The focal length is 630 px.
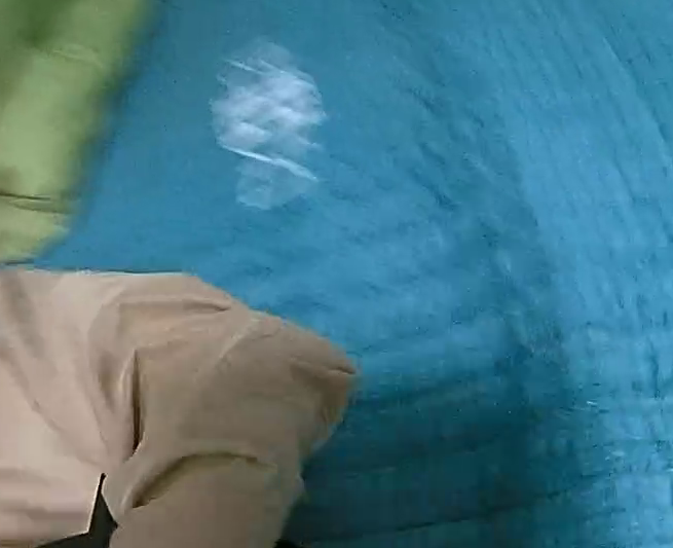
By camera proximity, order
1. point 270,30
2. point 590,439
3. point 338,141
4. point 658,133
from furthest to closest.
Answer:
point 270,30 > point 338,141 > point 658,133 > point 590,439

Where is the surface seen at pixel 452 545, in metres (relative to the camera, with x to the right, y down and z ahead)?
(0.029, 0.061, 0.138)

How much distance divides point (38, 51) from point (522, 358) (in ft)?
0.917

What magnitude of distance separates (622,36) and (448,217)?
0.297 feet

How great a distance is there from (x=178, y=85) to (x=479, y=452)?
0.229 meters

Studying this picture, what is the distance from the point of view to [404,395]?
16.4cm

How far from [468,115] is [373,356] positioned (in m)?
0.085

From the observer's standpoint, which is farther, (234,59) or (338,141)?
(234,59)

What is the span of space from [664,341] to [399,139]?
10.9 cm

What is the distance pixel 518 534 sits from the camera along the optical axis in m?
0.133

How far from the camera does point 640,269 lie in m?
0.151

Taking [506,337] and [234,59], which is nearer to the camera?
[506,337]

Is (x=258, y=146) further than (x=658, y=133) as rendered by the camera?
Yes

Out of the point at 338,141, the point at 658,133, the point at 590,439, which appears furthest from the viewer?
the point at 338,141

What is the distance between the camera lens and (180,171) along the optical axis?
0.260 meters

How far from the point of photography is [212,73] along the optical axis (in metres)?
0.287

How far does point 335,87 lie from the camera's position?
240mm

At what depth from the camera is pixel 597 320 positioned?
150 mm

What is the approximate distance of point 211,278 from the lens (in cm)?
21.9

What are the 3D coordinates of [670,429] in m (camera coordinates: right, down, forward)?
(0.078, 0.031, 0.129)

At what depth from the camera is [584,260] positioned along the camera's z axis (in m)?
0.159

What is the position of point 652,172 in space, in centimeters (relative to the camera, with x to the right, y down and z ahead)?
(9.0, -2.9, 16.2)
